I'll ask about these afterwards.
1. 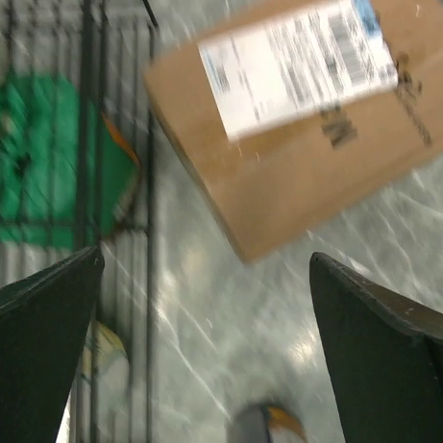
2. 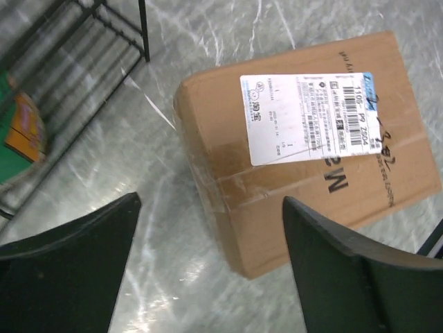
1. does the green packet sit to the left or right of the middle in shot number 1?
Left.
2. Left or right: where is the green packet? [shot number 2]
Left.
